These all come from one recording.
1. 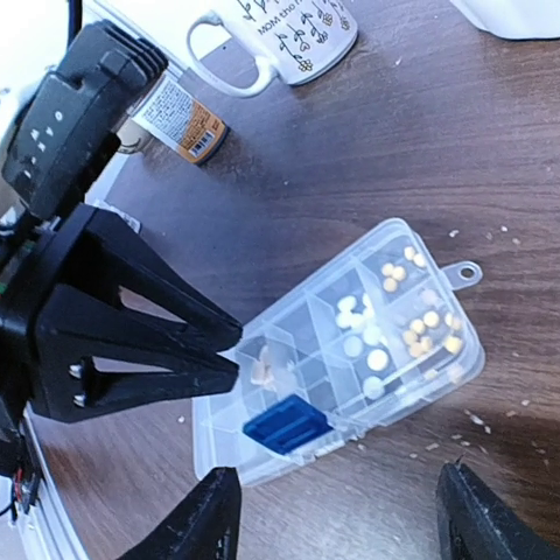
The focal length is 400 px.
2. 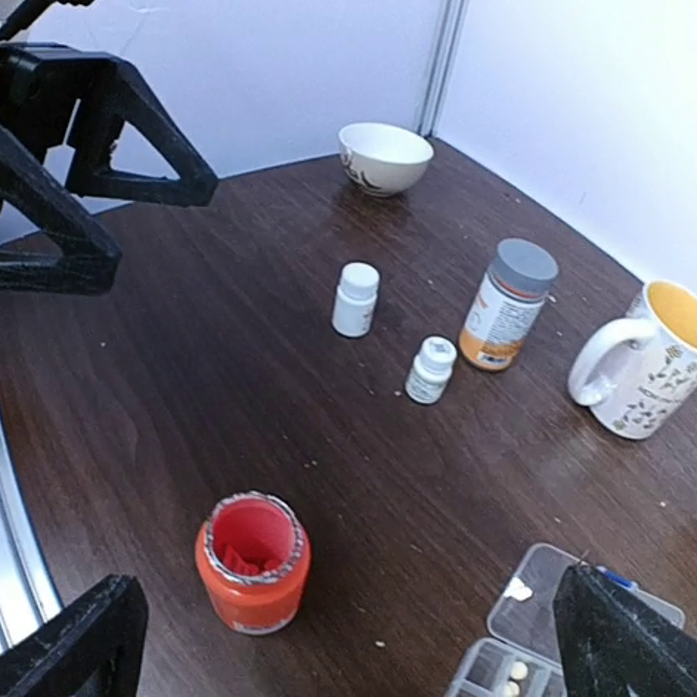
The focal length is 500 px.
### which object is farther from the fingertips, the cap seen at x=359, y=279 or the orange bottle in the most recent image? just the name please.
cap

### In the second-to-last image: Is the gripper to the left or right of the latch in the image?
right

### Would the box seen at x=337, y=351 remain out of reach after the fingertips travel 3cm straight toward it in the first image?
yep

